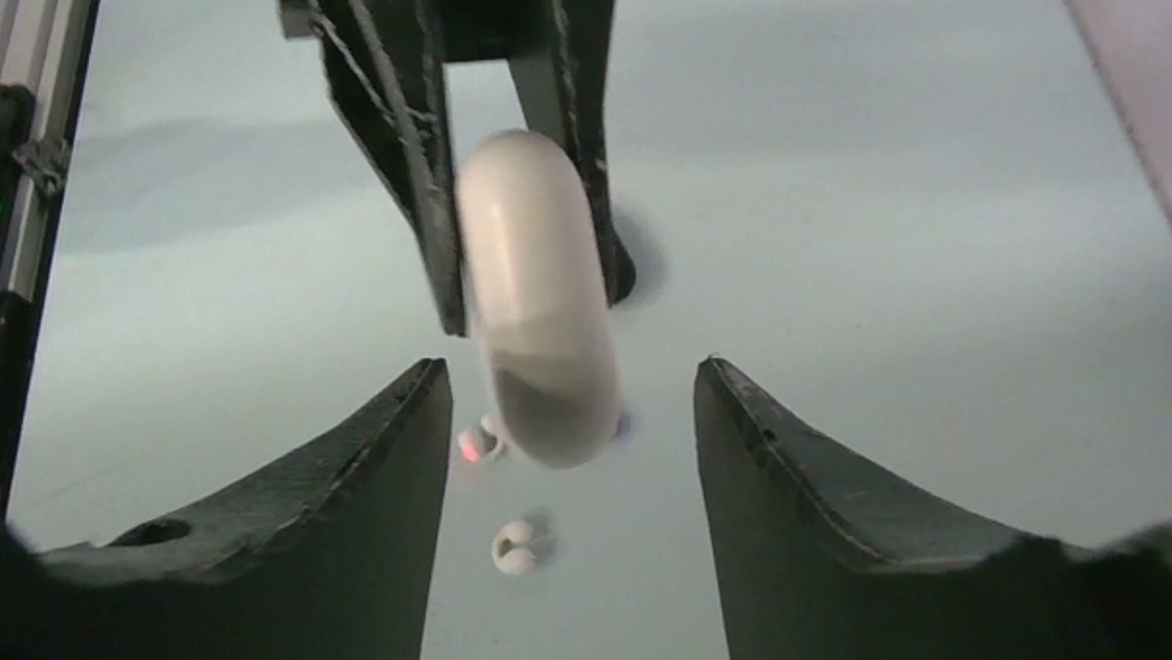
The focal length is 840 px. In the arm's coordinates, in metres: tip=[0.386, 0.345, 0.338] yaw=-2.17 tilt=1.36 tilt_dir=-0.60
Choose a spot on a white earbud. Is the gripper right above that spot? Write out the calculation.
White earbud: pixel (515, 558)
Going straight down, the gripper lands at: (572, 386)
Offset right in the image ~ -0.026 m
Offset up in the image ~ 0.016 m, after correcting for the viewing angle (in raw pixels, the point is below the landing spot)
Image right, in the arm's axes = (cos(yaw), sin(yaw)) = (cos(-2.17), sin(-2.17)) = (-0.564, -0.826)
Image up, in the arm's axes = (-sin(yaw), cos(yaw)) = (0.826, -0.564)
Move = offset right * image right + offset up * image up = -0.026 * (-0.564, -0.826) + 0.016 * (0.826, -0.564) = (0.028, 0.012) m
Goal = tip + move = (0.386, 0.345) + (0.028, 0.012) = (0.414, 0.357) m
Distance to move = sqrt(0.028**2 + 0.012**2) = 0.030 m
Lined up (within 0.02 m)? 0.030 >= 0.02, so no
